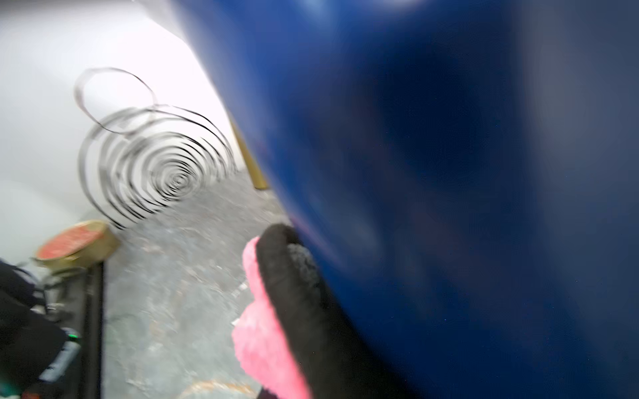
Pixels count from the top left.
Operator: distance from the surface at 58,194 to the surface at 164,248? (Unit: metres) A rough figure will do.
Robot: 0.26 metres
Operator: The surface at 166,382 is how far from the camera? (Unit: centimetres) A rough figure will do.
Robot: 23 centimetres
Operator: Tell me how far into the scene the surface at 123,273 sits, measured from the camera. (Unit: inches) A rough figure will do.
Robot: 14 inches
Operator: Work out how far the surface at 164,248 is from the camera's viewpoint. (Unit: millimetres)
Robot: 396 millimetres
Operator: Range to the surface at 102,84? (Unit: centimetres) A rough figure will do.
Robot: 43 centimetres
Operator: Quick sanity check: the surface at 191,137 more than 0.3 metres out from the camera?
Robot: yes
